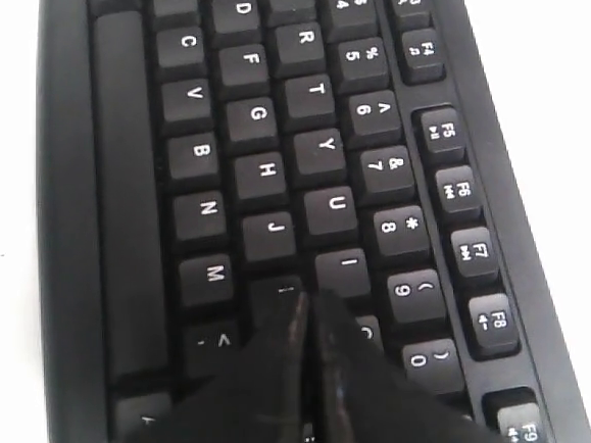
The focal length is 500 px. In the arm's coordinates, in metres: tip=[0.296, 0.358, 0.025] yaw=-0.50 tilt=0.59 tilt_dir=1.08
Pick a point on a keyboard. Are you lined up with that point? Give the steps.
Keyboard: at (250, 146)
Where the gripper would land: (308, 351)
Offset right in the image: about -0.018 m
Offset up in the image: about 0.061 m
Image right, in the arm's axes = (cos(yaw), sin(yaw)) = (cos(-0.50), sin(-0.50)) = (0.878, -0.479)
Image up, in the arm's axes = (-sin(yaw), cos(yaw)) = (0.479, 0.878)
Move = offset right * image right + offset up * image up = -0.018 * (0.878, -0.479) + 0.061 * (0.479, 0.878) = (0.013, 0.062) m
New position = tip + move = (0.296, 0.358) + (0.013, 0.062) = (0.309, 0.420) m
Distance to move = sqrt(0.013^2 + 0.062^2) = 0.063 m
Lined up (within 0.02 m)? 0.063 >= 0.02, so no
